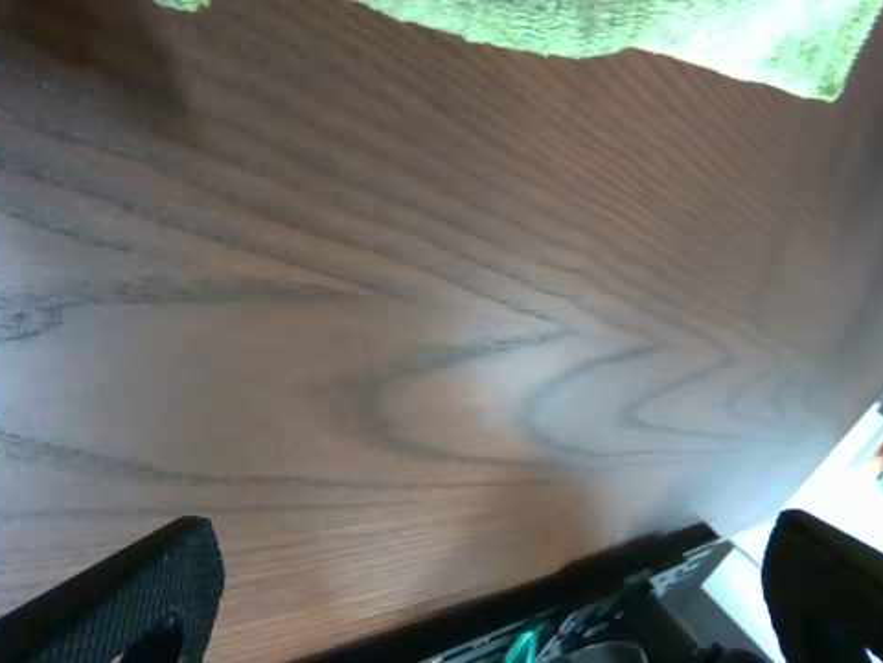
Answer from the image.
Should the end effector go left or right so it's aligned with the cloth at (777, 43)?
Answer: Right.
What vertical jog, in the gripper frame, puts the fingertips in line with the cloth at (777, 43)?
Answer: Up: 0.072 m.
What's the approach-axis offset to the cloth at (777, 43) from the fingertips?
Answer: 0.176 m.
